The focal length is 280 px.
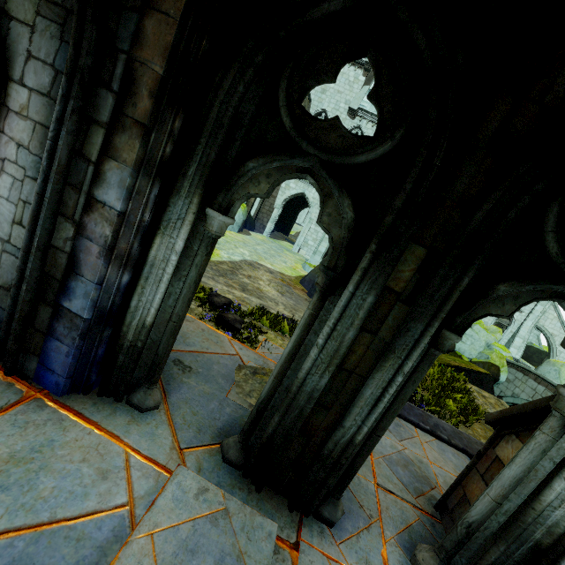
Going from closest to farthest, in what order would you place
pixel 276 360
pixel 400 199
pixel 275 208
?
pixel 400 199 → pixel 276 360 → pixel 275 208

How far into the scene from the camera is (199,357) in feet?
13.8

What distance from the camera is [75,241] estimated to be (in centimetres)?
236

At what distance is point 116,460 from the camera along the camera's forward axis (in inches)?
95.1

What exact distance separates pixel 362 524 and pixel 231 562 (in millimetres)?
1526

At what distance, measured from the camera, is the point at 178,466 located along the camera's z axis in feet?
8.54

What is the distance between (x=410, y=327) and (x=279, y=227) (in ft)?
112

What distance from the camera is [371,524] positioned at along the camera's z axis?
2994mm

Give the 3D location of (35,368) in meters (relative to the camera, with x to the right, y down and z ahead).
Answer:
(-2.29, 0.80, 2.62)

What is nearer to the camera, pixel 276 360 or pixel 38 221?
pixel 38 221

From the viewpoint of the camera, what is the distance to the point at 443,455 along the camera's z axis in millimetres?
4887

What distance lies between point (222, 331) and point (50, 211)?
3.72 m

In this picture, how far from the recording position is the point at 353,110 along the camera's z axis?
2272cm

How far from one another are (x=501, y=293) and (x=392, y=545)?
276 cm

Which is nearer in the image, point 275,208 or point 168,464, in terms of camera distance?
point 168,464

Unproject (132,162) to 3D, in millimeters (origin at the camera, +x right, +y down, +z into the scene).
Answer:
(-1142, -913, 2156)

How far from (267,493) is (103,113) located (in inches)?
141

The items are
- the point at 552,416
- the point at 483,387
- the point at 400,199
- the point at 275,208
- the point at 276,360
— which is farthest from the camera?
the point at 275,208

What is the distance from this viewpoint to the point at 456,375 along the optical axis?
827 cm

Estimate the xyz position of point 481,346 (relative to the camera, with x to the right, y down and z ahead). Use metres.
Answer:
(15.86, 5.10, 22.50)

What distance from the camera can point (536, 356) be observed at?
29844 millimetres

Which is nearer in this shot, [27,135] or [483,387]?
[27,135]

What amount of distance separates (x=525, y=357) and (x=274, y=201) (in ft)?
102
